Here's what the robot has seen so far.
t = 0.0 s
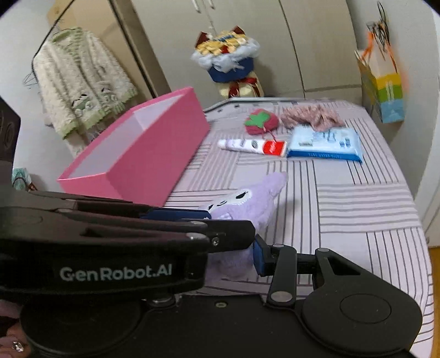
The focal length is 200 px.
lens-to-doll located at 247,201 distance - 162 mm
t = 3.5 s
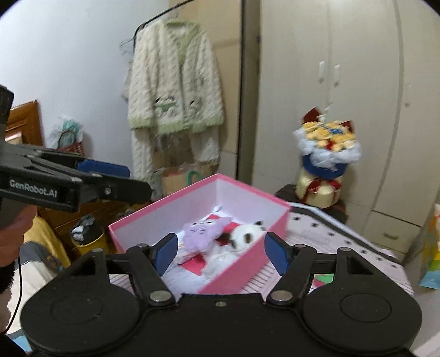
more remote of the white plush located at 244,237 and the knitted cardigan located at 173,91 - The knitted cardigan
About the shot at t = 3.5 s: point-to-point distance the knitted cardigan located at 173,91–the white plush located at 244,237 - 890 mm
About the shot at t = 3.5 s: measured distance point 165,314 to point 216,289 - 237 mm
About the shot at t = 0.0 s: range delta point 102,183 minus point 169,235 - 173 mm
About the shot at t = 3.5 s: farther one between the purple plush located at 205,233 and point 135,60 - Point 135,60
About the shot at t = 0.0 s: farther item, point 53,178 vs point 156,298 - Point 53,178
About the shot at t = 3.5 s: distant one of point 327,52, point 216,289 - Point 327,52
